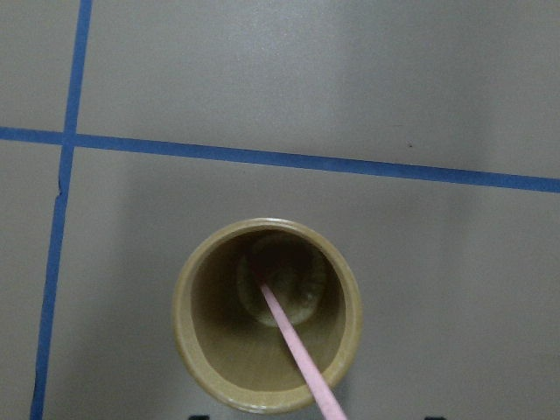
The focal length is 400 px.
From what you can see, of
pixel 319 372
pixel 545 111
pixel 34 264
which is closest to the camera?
pixel 319 372

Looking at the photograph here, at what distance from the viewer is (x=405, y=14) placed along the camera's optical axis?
0.979 feet

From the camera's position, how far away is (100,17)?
31.3 cm

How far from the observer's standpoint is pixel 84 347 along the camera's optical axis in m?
0.306

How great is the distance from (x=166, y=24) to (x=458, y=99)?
22.6cm

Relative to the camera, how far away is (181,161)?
306 mm

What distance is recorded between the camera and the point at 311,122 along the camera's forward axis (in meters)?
0.301

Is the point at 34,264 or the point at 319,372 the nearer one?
the point at 319,372

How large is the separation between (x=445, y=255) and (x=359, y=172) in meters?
0.086

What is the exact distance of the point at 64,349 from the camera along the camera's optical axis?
30.7 centimetres

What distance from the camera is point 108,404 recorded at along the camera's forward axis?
11.97 inches

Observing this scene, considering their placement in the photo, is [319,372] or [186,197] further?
[186,197]

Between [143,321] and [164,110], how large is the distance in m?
0.160

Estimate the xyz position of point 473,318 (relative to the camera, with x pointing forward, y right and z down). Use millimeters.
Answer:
(289, 138, 79)

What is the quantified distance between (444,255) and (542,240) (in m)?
0.070

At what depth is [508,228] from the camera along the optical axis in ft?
0.951

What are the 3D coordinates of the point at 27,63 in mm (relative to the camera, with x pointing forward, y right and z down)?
(315, -198, -114)

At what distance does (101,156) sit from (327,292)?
19.8 cm

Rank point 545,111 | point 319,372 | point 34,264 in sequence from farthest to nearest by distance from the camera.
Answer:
point 34,264 → point 545,111 → point 319,372

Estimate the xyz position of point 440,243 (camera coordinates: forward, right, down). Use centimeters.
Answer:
(29.2, 11.5, 2.5)

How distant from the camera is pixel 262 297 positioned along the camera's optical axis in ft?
0.965

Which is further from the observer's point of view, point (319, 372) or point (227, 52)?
point (227, 52)

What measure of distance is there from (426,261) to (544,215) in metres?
0.090
